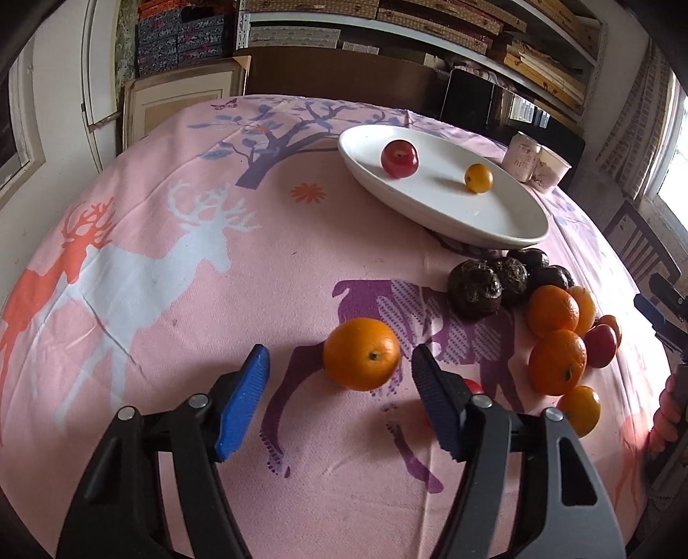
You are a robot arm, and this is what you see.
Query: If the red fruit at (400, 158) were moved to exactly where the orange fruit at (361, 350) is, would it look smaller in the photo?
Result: No
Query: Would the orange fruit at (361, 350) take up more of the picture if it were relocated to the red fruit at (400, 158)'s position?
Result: No
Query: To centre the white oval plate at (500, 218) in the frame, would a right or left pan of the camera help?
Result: Right
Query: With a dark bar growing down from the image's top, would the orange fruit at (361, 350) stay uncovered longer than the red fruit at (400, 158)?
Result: Yes
